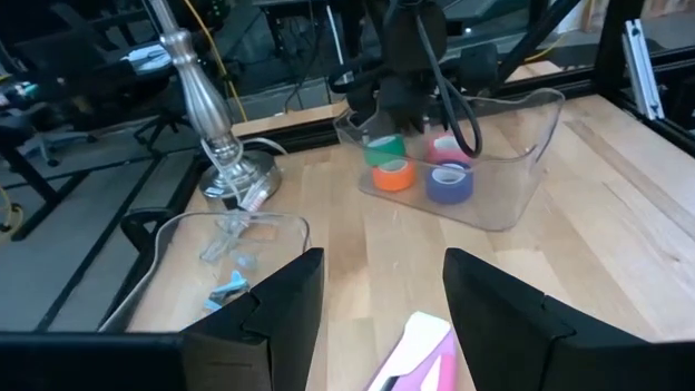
Question: I need to know which of point (131, 377) and point (578, 42) is farther from the camera.
Answer: Point (578, 42).

Question: Which has the lower depth value, point (418, 381) or point (109, 203)?
Answer: Point (418, 381), by the look of it.

Question: Tell me the distance from the viewpoint to point (651, 114). Roughly is fine.
Answer: 21in from the camera.

Question: what is distance of point (77, 137) to the camera
Roughly is fine.
Answer: Point (77, 137) sits about 127in away.

Question: what depth is point (441, 304) at
Roughly is fine.
Answer: Somewhere near 14in.

Question: If you stretched a string from point (441, 304) straight to point (651, 114), how long would it be? Roughly is fine.
Answer: Looks like 18in.

